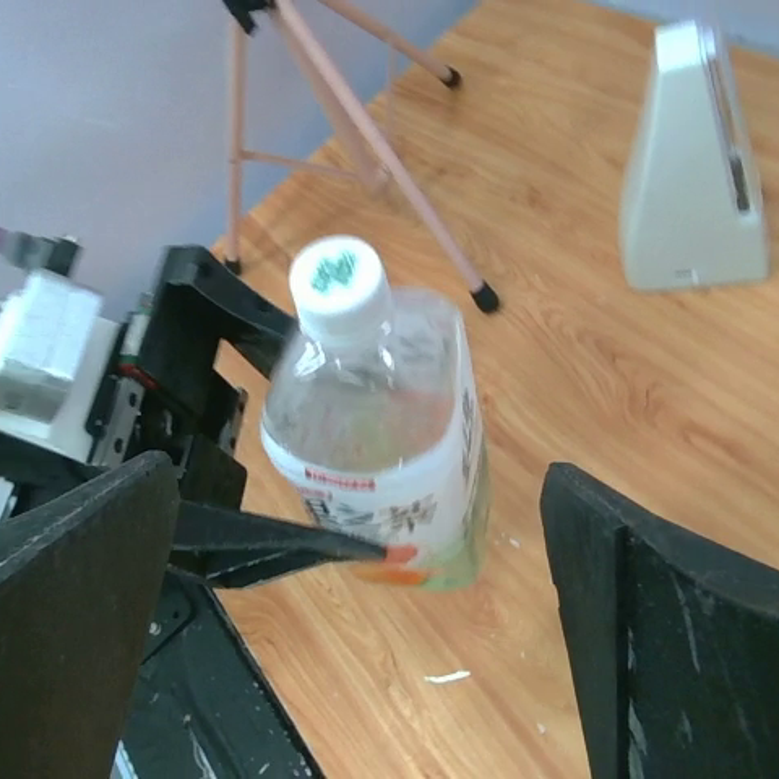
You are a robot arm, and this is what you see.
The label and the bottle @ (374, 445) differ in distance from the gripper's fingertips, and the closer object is the bottle.
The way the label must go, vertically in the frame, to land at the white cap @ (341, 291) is up.
